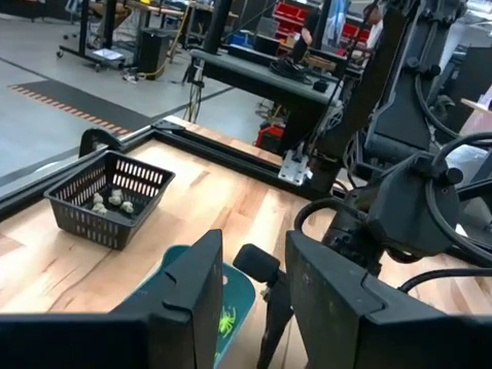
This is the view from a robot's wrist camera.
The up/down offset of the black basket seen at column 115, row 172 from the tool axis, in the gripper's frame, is 99 millimeters down.
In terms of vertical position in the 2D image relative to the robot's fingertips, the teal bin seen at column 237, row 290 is further down.
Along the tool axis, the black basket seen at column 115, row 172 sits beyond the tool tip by 390 millimeters.
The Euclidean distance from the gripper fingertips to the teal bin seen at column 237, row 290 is 246 millimeters.
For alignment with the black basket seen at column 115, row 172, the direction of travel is left.
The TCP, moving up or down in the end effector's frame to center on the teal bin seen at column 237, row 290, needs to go 160 millimeters down.
